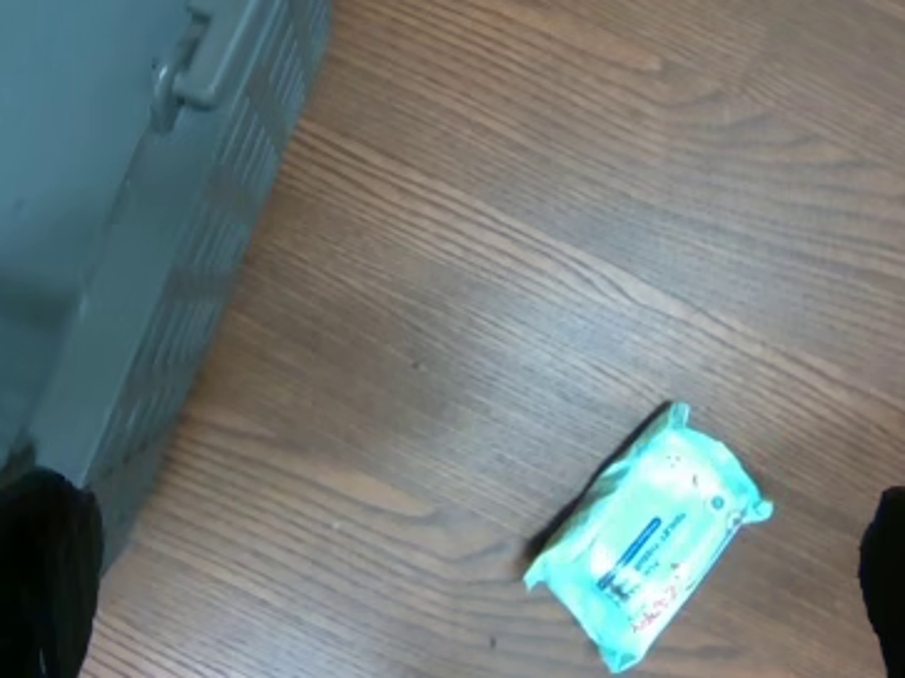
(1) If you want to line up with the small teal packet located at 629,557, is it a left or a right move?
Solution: right
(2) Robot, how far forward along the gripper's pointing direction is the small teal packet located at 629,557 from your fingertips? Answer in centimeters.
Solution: 23.3
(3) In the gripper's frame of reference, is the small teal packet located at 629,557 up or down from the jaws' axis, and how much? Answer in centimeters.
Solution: down 26.1
